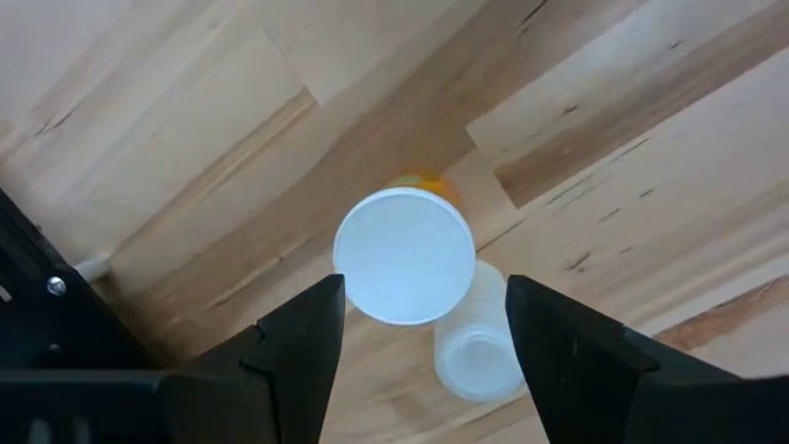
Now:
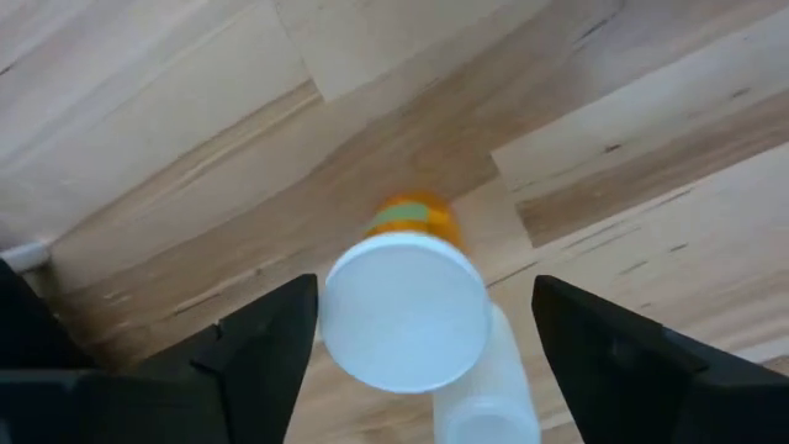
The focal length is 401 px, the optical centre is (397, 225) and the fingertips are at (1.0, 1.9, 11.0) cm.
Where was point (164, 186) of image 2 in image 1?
[197, 195]
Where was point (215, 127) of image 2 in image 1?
[230, 140]
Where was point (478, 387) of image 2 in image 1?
[470, 317]
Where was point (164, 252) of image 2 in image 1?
[201, 252]
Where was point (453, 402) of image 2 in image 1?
[450, 331]
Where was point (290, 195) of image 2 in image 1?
[300, 188]
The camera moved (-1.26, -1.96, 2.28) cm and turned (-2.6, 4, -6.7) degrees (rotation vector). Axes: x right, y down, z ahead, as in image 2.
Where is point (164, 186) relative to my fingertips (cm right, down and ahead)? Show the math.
In image 1: (197, 195)
Lens distortion: small
With the camera's turn undone = (197, 195) rotated by (2.6, -4, 6.7) degrees = (166, 149)
Disparity in y = 149 − 186 = -37 px
Pixels from centre = 149 − 225 = -76 px
Depth = (focal length × move down − pixels from centre × move ahead) / disparity = (401 × (-1.96) − (-76) × 2.28) / (-37) = (-785.96 − (-173.28)) / (-37) = -612.68 / (-37) = 16.6 cm
Right of the camera = (x − centre x) × depth / focal length = (164 − 397) × 16.6 / 401 = -9.6 cm
Down from the camera = (y − centre y) × depth / focal length = (186 − 225) × 16.6 / 401 = -1.6 cm
From the fingertips = (right, down, depth) − fingertips = (-9.6, -1.6, 16.6) − (1.0, 1.9, 11.0) = (-10.6, -3.5, 5.6) cm
Would closing now pinch that exact spot? no
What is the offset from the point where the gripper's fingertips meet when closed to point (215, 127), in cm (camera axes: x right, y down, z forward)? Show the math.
In image 1: (230, 140)
Lens distortion: small
With the camera's turn undone = (230, 140) rotated by (2.6, -4, 6.7) degrees = (207, 96)
Disparity in y = 96 − 127 = -31 px
Pixels from centre = 96 − 225 = -129 px
Depth = (focal length × move down − pixels from centre × move ahead) / disparity = (401 × (-1.96) − (-129) × 2.28) / (-31) = (-785.96 − (-294.12)) / (-31) = -491.84 / (-31) = 15.9 cm
Right of the camera = (x − centre x) × depth / focal length = (215 − 397) × 15.9 / 401 = -7.2 cm
Down from the camera = (y − centre y) × depth / focal length = (127 − 225) × 15.9 / 401 = -3.9 cm
From the fingertips = (right, down, depth) − fingertips = (-7.2, -3.9, 15.9) − (1.0, 1.9, 11.0) = (-8.2, -5.8, 4.9) cm
Would closing now pinch that exact spot? no
